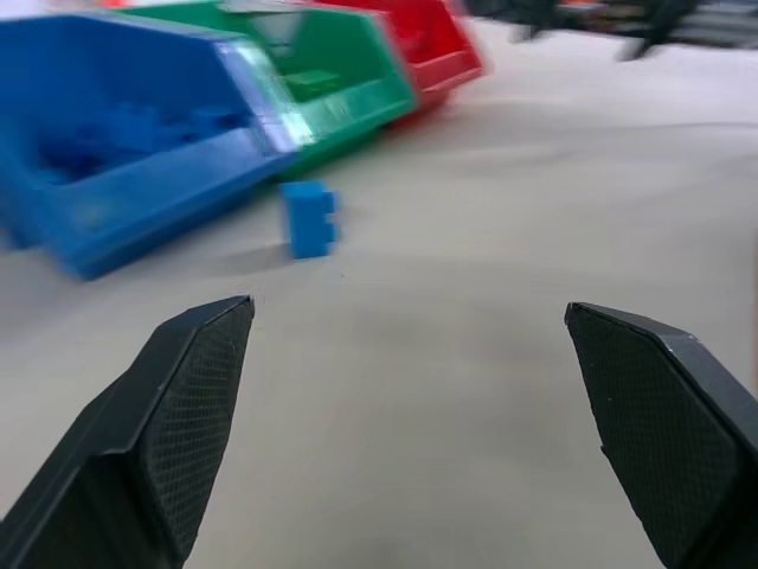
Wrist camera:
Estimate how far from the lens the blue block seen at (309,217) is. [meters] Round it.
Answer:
0.21m.
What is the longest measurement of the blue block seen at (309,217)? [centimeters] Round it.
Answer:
3cm.
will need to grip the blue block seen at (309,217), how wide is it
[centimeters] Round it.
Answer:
2cm.
